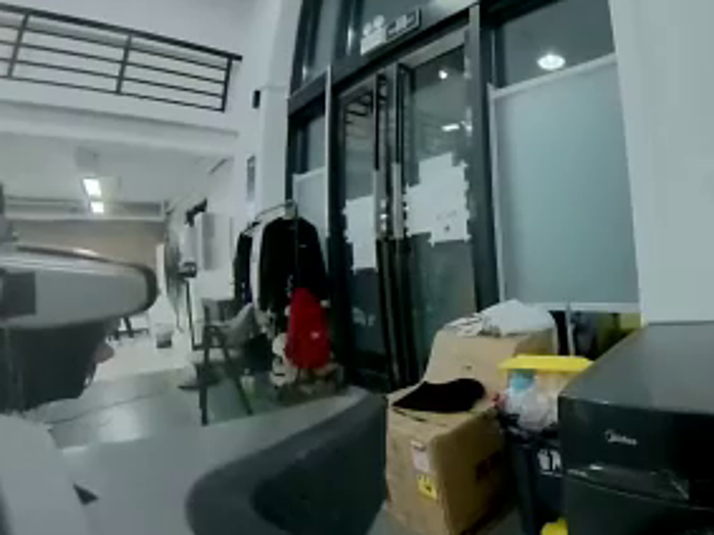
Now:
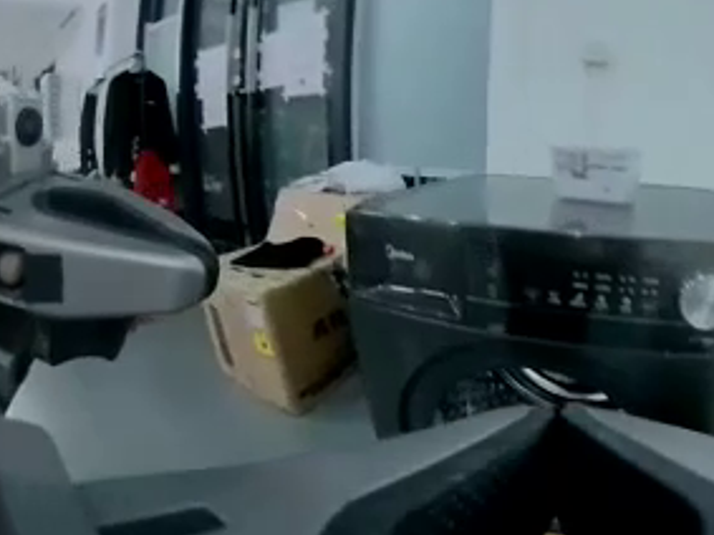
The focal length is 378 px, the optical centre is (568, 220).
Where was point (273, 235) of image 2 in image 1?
[431, 376]
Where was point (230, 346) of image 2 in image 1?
[390, 485]
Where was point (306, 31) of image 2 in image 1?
[447, 182]
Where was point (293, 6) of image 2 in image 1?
[433, 161]
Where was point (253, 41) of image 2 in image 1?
[398, 193]
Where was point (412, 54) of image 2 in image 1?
[549, 196]
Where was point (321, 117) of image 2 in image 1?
[467, 259]
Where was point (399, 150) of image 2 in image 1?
[547, 287]
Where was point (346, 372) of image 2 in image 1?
[504, 512]
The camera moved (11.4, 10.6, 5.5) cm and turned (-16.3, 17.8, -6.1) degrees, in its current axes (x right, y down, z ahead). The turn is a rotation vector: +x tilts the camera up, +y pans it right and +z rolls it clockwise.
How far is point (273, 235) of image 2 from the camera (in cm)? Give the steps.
Same point in image 1: (431, 376)
Lens distortion: too large to triangulate
Depth by eye ≈ 137.9 cm
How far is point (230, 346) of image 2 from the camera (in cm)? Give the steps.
Same point in image 1: (390, 485)
Lens distortion: too large to triangulate
Depth by eye ≈ 107.8 cm
